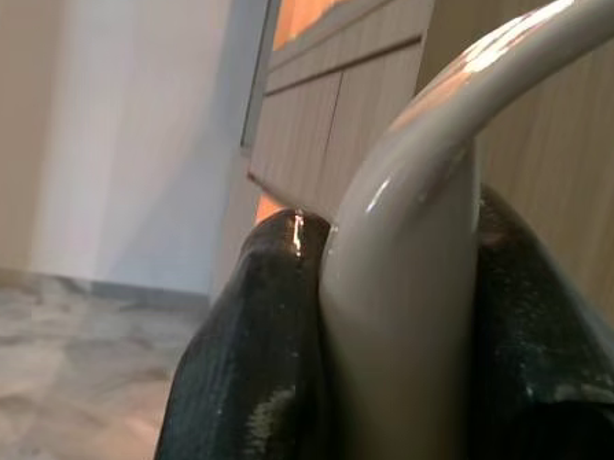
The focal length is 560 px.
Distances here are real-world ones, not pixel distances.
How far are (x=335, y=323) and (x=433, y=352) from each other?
0.012 meters

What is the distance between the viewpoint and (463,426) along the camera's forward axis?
69mm

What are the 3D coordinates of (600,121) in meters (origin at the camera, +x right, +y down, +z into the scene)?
(0.443, -0.164, 0.844)

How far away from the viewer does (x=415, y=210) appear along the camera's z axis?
0.063 meters

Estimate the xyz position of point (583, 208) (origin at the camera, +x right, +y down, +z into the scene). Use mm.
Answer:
(419, -34, 851)

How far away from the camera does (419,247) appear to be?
64 millimetres

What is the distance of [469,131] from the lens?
0.063m

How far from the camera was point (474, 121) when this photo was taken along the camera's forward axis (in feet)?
0.206

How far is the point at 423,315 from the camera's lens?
6.6 cm

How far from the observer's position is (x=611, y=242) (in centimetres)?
88.1

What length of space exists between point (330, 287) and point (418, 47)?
838mm

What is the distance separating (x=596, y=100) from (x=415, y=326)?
0.914 meters

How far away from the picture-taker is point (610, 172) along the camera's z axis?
860 millimetres

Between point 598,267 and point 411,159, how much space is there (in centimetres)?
93.1

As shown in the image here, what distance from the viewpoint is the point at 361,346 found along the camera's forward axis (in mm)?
66

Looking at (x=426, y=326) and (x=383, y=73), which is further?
(x=383, y=73)

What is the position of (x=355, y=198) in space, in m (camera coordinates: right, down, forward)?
(0.006, -0.004, 0.067)

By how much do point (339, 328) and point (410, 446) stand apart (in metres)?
0.017
